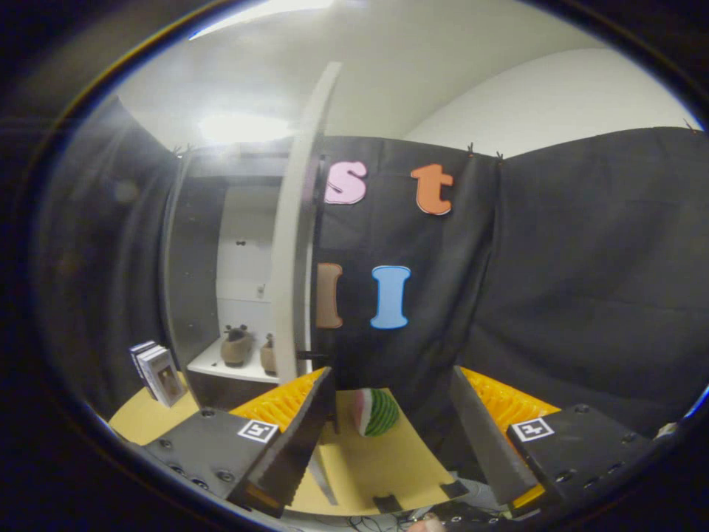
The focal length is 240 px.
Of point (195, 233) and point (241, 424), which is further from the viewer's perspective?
point (195, 233)

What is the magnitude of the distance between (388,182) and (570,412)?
96.9 cm

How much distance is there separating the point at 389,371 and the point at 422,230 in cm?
70.0

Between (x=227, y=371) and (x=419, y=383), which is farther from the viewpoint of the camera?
(x=419, y=383)

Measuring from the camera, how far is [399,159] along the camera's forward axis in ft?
2.936

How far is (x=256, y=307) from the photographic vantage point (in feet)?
2.498

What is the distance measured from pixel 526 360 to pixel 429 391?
0.537 metres

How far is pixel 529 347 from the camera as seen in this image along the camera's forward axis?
61.8cm

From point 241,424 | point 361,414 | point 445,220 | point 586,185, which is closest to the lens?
point 241,424

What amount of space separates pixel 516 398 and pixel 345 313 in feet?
2.961

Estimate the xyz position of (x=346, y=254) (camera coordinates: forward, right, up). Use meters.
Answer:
(0.945, -0.034, 0.051)

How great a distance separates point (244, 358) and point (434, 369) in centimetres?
81.0

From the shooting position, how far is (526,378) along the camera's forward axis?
1.961 feet

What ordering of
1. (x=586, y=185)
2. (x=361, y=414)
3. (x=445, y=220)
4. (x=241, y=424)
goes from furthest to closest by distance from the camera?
(x=445, y=220)
(x=361, y=414)
(x=586, y=185)
(x=241, y=424)

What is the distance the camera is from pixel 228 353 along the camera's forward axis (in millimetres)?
517

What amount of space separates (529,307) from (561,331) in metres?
0.164

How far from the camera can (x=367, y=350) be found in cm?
96.5

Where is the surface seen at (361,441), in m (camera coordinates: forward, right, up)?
(0.582, -0.014, -0.640)

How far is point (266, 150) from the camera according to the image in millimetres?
445

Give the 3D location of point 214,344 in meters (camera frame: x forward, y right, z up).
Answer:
(0.652, -0.467, -0.276)

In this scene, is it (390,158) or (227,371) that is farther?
(390,158)

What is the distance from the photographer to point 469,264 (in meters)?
0.875

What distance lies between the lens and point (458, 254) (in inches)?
34.41
